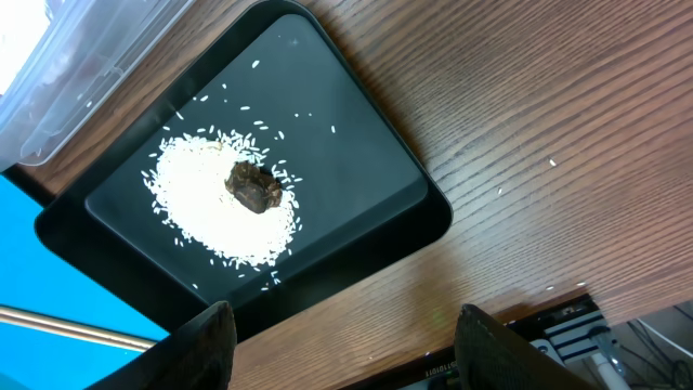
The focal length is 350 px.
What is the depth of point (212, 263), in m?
0.324
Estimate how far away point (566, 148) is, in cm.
25.3
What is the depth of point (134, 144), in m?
0.264
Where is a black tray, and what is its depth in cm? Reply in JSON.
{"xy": [90, 231], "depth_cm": 29.6}
